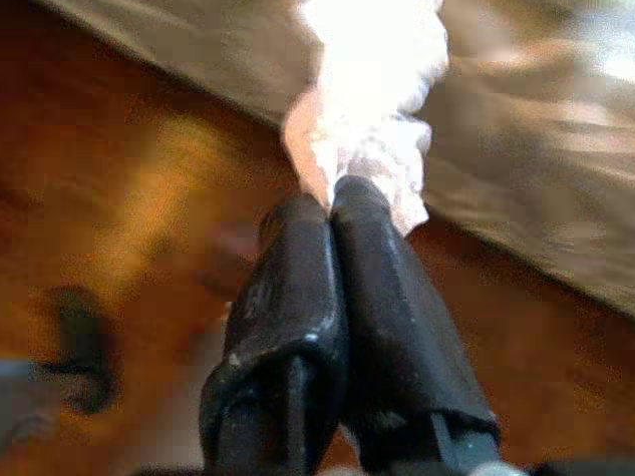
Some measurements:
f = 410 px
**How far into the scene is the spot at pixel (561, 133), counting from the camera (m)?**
0.230 m or so.

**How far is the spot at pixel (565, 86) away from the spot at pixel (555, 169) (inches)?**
I'd say 2.1 in.

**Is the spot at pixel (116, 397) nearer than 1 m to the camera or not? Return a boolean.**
true

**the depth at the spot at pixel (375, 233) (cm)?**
6.6 cm from the camera.

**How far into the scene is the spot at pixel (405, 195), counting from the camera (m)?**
The depth is 0.110 m.

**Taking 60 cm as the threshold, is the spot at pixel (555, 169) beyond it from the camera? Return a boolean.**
false

